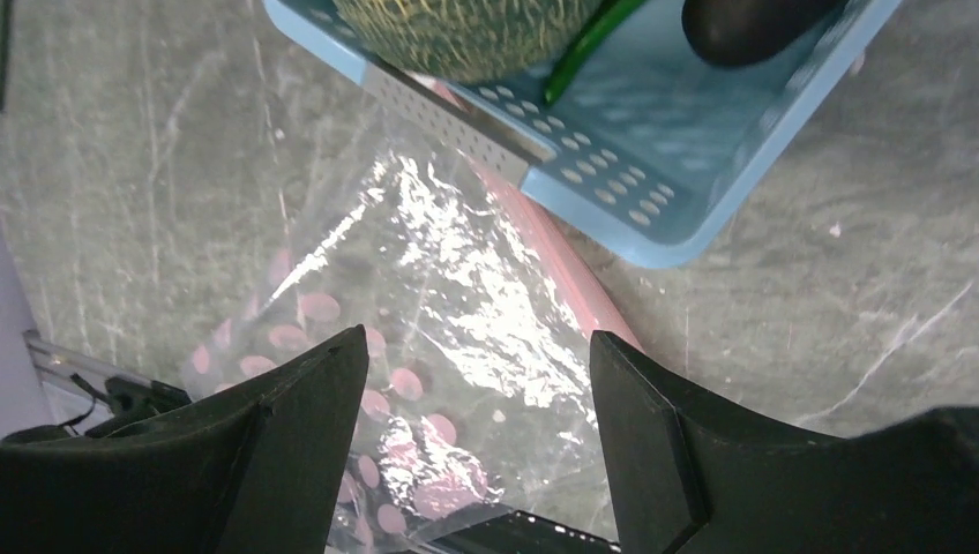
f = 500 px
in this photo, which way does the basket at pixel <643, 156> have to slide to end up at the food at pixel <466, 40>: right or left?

left

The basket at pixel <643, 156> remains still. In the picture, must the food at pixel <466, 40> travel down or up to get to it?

down

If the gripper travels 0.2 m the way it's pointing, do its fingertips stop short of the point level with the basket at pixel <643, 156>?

No

